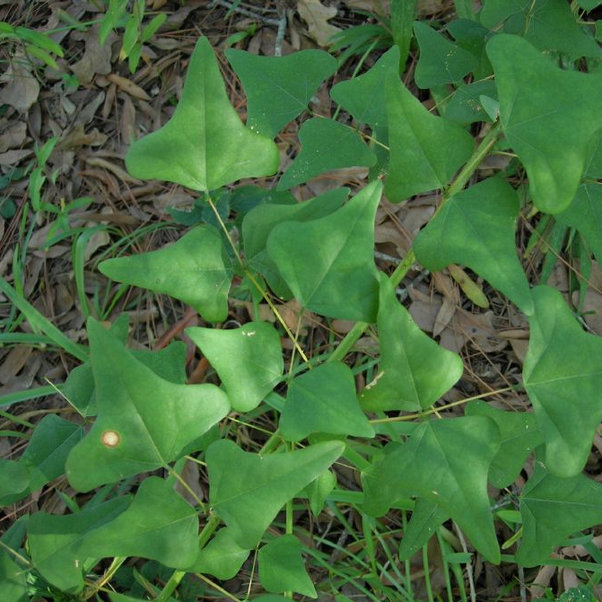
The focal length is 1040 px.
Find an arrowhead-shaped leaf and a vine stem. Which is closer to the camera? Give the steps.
Arrowhead-shaped leaf: pixel (577, 379), depth ≈ 41.3 cm
Vine stem: pixel (411, 256), depth ≈ 45.6 cm
Comparison: 41.3 < 45.6
Closer to the camera: arrowhead-shaped leaf
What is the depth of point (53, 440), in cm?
51.1
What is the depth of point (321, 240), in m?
0.42
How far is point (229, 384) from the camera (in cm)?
42.0
